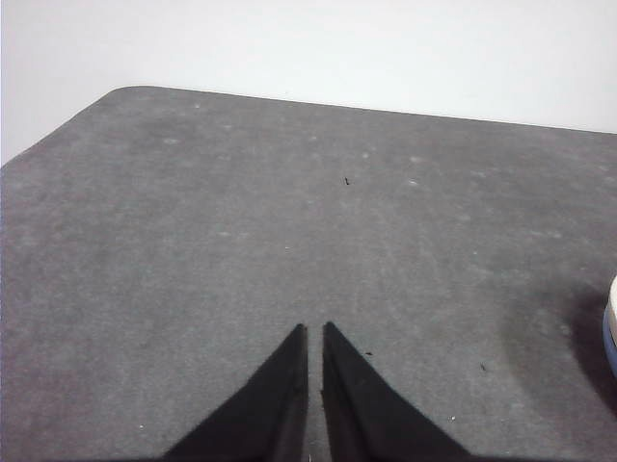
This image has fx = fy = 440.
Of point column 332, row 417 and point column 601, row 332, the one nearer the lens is point column 332, row 417.
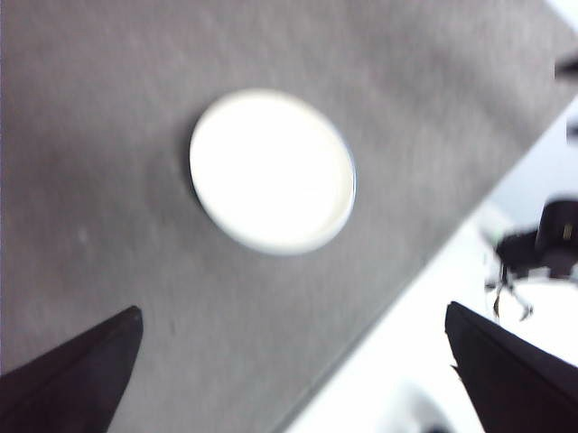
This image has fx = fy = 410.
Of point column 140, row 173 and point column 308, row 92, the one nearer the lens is point column 140, row 173.
